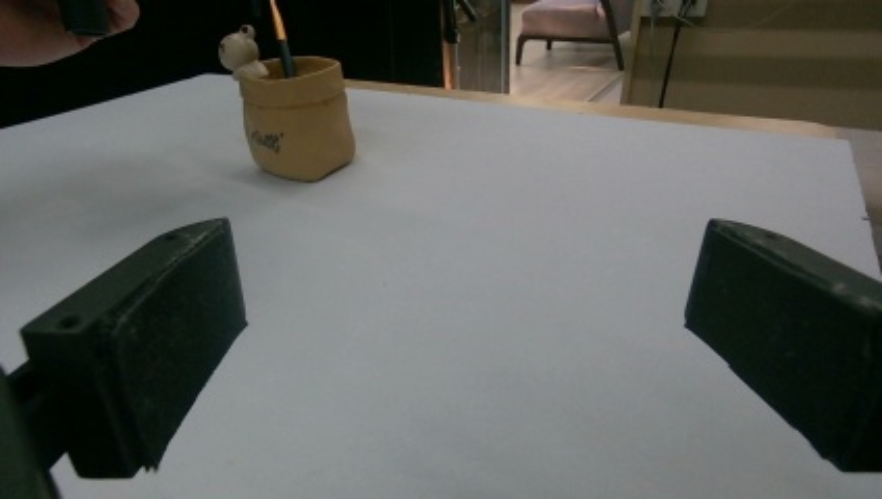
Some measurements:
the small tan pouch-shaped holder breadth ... 7 cm
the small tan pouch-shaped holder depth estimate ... 32 cm
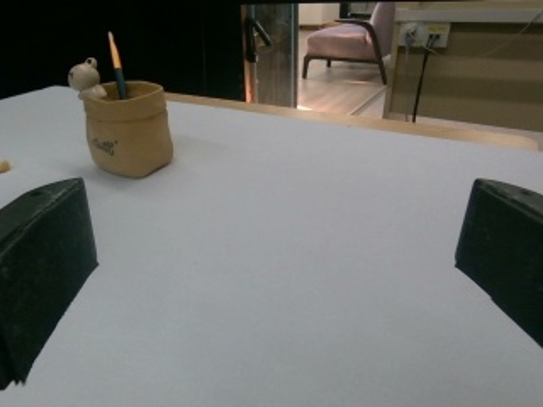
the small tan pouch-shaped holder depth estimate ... 33 cm
